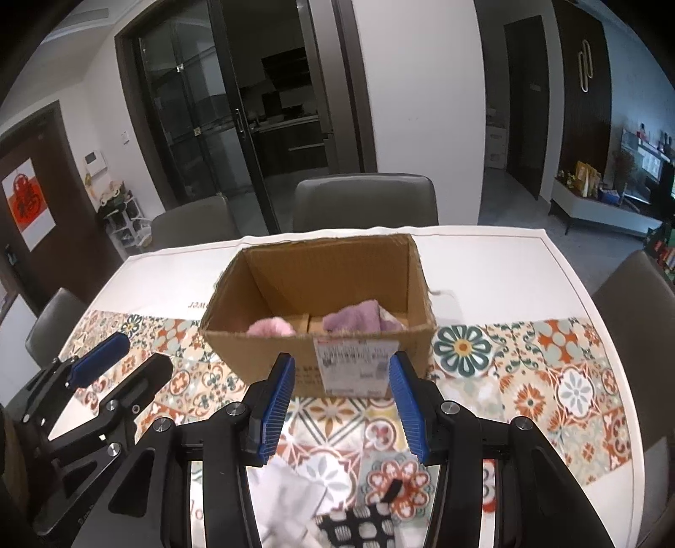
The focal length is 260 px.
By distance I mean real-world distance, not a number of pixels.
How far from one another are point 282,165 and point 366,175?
2.987 metres

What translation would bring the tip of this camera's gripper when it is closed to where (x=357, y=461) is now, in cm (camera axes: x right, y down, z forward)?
(1.8, 16.3, 12.8)

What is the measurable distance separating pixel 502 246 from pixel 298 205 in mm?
513

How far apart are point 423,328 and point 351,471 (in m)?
0.193

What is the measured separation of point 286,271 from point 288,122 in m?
3.167

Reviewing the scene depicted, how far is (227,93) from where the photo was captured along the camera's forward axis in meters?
1.068

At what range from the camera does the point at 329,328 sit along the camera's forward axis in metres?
0.354

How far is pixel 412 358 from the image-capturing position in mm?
230

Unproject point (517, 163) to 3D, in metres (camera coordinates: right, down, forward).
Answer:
(2.156, -1.555, 2.367)

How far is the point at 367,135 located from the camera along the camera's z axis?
1.136m

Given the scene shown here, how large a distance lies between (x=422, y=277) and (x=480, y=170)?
4.211ft

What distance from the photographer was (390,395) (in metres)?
0.297

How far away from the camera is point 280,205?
246.9 centimetres

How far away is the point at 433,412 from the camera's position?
78 mm

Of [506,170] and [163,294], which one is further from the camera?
[506,170]

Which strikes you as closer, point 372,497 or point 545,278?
point 372,497

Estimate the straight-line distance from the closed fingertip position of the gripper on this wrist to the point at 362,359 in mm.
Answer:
111

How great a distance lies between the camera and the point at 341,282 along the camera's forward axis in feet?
1.188

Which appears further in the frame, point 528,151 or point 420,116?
point 528,151

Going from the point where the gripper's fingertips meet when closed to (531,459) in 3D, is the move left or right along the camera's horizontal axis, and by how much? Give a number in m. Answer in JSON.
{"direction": "right", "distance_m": 0.055}

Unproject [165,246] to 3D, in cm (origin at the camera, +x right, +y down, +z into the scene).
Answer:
(-62.2, -15.6, 75.7)

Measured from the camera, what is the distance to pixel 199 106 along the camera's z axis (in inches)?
44.89

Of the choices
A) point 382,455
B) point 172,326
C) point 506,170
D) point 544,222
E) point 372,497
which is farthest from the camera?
point 506,170

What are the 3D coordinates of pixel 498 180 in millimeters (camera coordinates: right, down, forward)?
(1845, -1290, 2446)

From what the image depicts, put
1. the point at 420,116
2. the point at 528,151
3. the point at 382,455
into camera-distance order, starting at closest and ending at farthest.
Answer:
the point at 382,455 → the point at 420,116 → the point at 528,151

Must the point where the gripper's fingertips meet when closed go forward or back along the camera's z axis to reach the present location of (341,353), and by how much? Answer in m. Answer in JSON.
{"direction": "forward", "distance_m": 0.103}

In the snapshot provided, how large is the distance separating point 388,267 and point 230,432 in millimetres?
296
